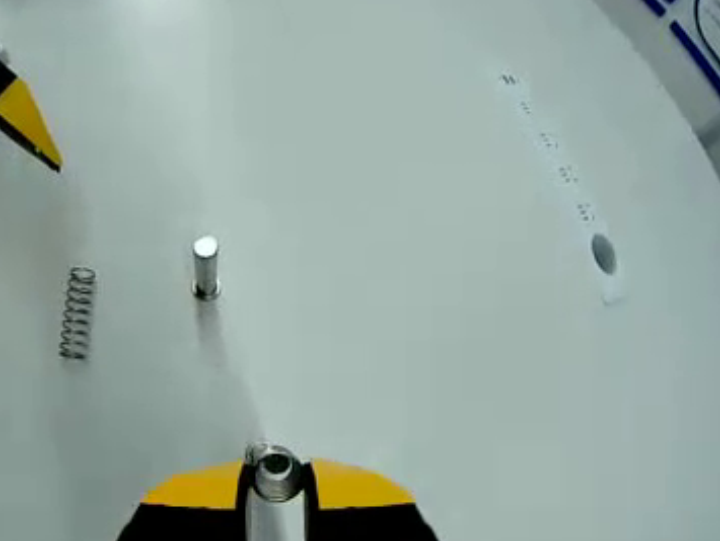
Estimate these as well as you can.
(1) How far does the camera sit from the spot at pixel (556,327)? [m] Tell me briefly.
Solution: Close to 0.310 meters.
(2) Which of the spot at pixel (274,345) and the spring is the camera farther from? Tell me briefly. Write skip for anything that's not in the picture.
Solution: The spot at pixel (274,345), I'd say.
